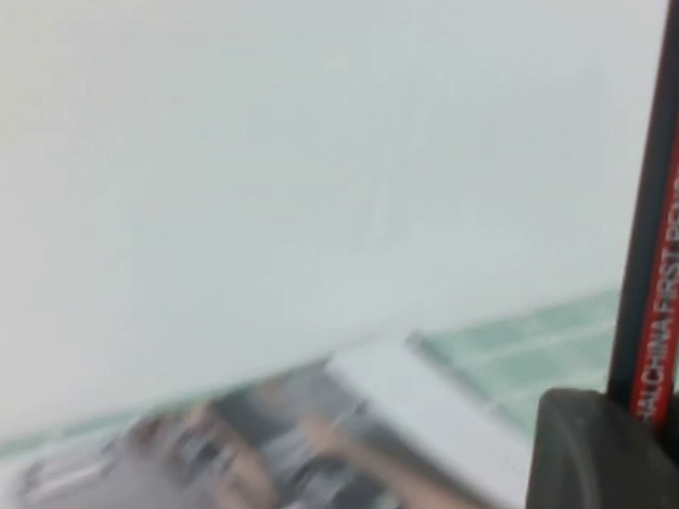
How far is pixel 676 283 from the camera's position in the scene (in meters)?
0.103

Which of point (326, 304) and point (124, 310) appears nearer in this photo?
point (124, 310)

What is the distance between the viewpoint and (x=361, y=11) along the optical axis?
1.727ft

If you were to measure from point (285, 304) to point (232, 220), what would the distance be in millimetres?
74

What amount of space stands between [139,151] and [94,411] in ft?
0.561

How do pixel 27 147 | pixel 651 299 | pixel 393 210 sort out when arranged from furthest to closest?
pixel 393 210
pixel 27 147
pixel 651 299

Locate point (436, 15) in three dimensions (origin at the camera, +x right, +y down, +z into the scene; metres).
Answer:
(0.054, -0.134, 0.547)

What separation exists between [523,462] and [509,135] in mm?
207

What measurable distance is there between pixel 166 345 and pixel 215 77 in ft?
0.567

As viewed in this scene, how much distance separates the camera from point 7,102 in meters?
0.474

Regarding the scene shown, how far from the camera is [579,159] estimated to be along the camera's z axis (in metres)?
0.650

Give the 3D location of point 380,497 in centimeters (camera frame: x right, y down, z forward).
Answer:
(2.1, 12.6, 50.5)

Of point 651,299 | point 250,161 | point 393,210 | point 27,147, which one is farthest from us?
point 393,210

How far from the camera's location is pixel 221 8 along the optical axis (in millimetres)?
490

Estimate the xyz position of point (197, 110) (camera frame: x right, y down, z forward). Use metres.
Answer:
(-0.077, -0.078, 0.522)

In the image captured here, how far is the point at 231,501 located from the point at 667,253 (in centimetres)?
43.4

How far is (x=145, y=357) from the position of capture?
584 millimetres

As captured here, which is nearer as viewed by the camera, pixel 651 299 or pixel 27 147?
pixel 651 299

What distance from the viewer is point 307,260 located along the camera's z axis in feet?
1.970

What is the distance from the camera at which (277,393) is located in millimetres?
598

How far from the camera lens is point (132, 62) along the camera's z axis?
1.600 feet

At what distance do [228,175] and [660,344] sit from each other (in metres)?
0.457
